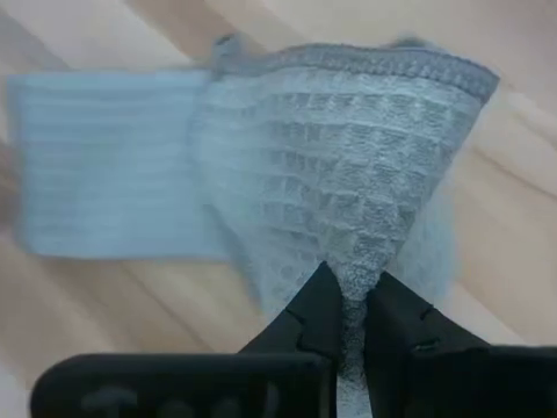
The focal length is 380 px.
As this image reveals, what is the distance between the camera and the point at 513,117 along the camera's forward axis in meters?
0.166

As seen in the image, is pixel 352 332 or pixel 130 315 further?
pixel 130 315

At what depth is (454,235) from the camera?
166mm

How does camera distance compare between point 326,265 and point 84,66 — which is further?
point 84,66

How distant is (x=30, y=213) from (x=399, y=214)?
0.591 ft

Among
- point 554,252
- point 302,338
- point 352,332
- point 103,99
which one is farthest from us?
point 103,99

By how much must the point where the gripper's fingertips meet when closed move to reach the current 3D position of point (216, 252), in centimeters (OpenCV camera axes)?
(-4.7, 0.2, 7.2)

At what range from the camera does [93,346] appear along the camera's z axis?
190mm

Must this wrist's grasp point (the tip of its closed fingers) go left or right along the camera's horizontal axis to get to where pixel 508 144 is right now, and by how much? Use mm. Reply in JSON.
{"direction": "right", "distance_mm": 88}

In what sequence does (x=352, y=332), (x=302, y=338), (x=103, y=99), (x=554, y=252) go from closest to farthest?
1. (x=302, y=338)
2. (x=352, y=332)
3. (x=554, y=252)
4. (x=103, y=99)

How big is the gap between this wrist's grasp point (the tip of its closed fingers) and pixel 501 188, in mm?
105

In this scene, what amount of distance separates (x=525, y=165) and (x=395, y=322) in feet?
0.456

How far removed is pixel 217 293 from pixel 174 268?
0.080 ft

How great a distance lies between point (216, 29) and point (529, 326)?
206 millimetres

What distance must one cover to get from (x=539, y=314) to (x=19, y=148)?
0.254 meters

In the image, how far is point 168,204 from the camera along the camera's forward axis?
0.600 ft

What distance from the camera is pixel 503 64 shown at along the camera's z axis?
169 millimetres

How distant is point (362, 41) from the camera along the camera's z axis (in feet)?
0.595

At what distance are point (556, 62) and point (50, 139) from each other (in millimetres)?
242

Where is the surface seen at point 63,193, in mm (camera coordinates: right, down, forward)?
(-104, -8, 188)

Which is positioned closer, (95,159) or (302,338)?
(302,338)

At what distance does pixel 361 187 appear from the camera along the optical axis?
95mm

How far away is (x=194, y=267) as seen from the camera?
18.5 cm

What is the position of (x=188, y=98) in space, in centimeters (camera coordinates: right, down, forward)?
(-4.2, -5.3, 18.2)

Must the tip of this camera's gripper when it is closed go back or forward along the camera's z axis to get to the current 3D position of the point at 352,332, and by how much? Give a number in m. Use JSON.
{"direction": "back", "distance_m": 0.019}

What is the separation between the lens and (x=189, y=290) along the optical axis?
18.4cm

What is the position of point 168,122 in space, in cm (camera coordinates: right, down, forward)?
(-5.2, -4.1, 18.3)
